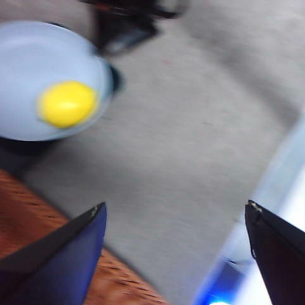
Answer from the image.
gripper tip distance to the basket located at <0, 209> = 308 millimeters
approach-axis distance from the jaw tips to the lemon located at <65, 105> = 269 millimeters
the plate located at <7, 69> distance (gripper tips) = 434 millimeters
